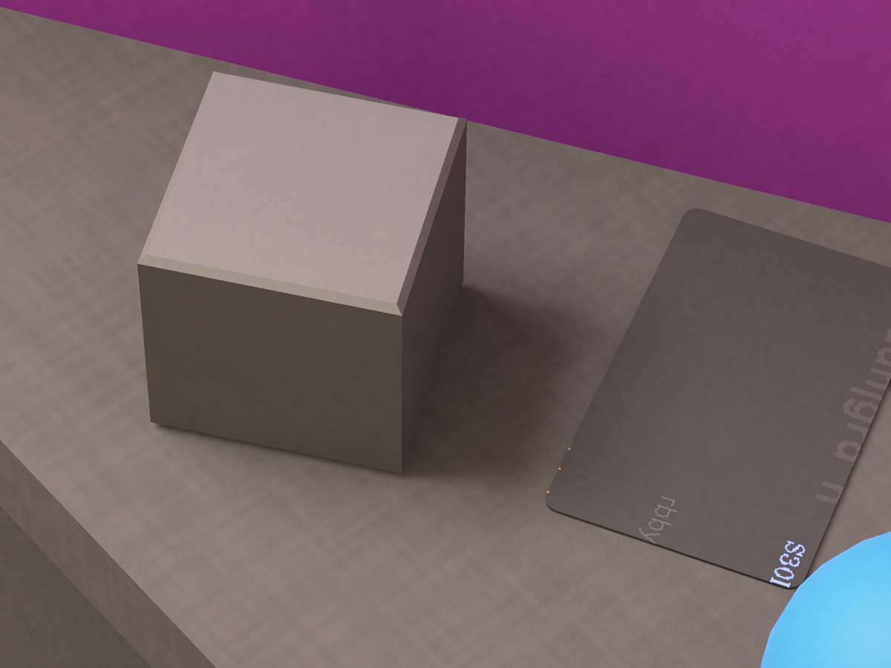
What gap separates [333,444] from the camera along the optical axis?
0.725m

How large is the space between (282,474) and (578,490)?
5.9 centimetres

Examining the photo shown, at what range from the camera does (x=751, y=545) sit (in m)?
0.718

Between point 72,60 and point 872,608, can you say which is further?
point 72,60

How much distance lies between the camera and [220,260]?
0.696m

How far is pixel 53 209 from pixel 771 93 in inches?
6.02

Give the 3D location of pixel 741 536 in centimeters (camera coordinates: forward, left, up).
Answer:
(71.9, -5.8, -4.0)

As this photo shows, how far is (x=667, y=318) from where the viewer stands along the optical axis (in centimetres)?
75.4

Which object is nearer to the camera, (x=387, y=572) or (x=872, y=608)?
(x=872, y=608)

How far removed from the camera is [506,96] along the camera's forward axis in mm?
780

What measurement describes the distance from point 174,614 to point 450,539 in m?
0.056

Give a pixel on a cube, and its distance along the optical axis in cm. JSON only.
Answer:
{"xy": [304, 270], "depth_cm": 69.4}

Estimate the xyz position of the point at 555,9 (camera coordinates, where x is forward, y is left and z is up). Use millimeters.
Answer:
(756, -23, 67)

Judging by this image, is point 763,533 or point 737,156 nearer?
point 763,533

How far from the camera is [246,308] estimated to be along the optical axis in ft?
2.294

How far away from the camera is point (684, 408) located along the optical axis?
0.739 meters

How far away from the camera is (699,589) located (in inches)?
28.03

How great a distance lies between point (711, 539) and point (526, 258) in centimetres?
8.1
